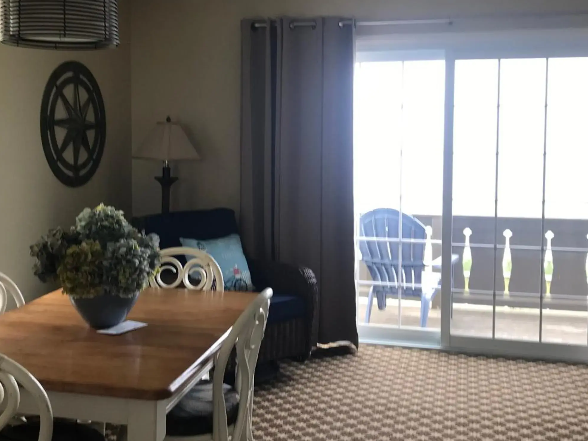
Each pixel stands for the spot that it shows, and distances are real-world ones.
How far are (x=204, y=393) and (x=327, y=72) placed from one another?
261 cm

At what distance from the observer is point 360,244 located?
5079 millimetres

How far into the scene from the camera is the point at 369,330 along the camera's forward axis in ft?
16.9

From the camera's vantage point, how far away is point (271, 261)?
481cm

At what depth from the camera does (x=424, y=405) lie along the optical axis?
3980 millimetres

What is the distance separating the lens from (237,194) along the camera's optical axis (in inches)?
199

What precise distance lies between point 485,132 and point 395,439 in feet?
7.11

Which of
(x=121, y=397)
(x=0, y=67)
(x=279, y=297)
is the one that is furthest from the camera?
(x=279, y=297)

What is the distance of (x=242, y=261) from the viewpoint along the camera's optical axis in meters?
4.57

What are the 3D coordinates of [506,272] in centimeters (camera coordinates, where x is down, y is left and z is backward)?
(34, -140, -489)

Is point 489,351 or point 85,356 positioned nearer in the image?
point 85,356

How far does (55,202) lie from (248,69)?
1.55 meters

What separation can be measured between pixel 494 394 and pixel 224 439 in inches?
85.8

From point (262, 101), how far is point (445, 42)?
1260mm

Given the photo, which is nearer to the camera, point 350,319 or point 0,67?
point 0,67

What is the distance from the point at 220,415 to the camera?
2.38 m

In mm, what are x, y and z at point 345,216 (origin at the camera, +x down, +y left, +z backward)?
(-28, -334, -4791)

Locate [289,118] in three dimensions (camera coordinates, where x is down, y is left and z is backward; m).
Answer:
(-0.67, 0.03, -4.77)

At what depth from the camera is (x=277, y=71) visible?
15.6 feet

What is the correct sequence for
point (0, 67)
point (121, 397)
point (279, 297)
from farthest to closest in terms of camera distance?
1. point (279, 297)
2. point (0, 67)
3. point (121, 397)

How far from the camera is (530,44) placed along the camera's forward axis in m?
4.62

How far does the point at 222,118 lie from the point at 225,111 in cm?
6
